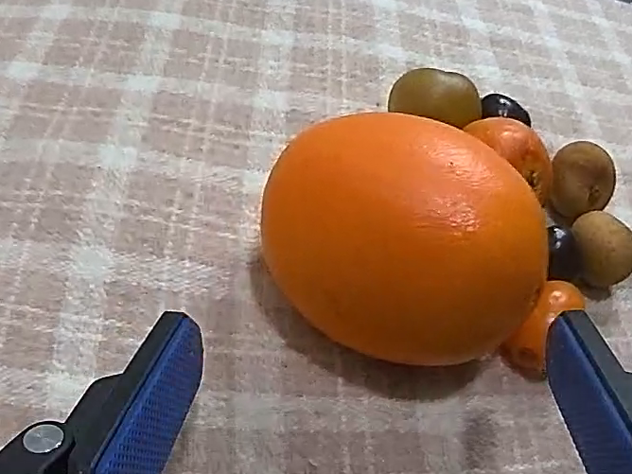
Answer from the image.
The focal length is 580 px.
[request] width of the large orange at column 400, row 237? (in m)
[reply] Just about 0.071 m.
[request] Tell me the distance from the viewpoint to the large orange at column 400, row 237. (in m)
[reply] The camera is 0.125 m from the large orange at column 400, row 237.
